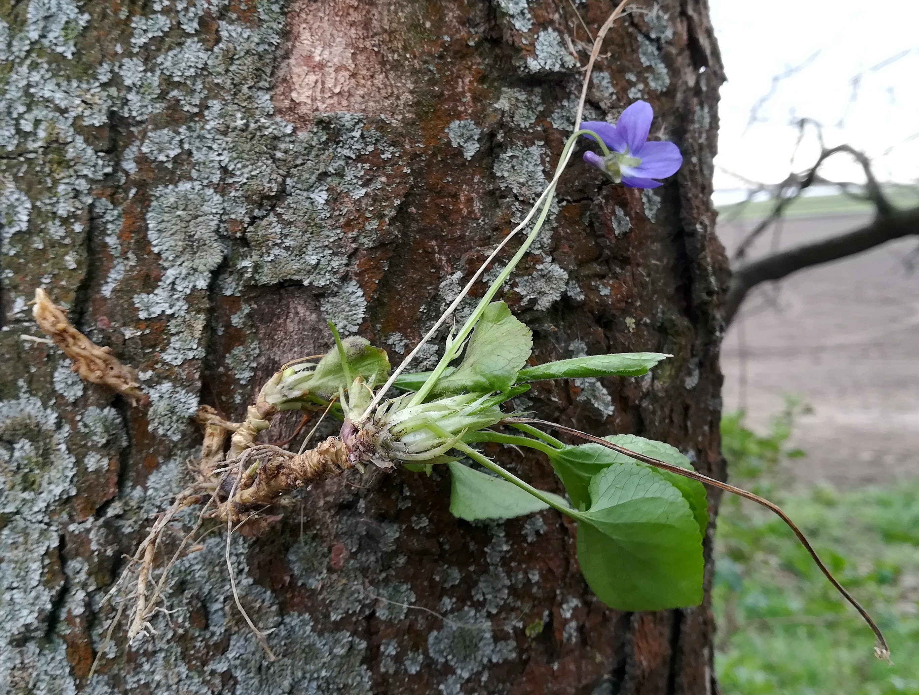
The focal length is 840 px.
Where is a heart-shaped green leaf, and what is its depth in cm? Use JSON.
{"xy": [605, 457], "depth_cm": 16.1}
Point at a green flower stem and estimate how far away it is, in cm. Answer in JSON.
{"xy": [503, 274], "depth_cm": 16.1}
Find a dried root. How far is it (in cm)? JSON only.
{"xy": [85, 351], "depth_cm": 16.6}
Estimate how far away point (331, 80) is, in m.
0.175
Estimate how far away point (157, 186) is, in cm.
17.0
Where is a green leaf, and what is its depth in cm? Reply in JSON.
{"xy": [564, 369], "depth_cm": 15.3}
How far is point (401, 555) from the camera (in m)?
0.179
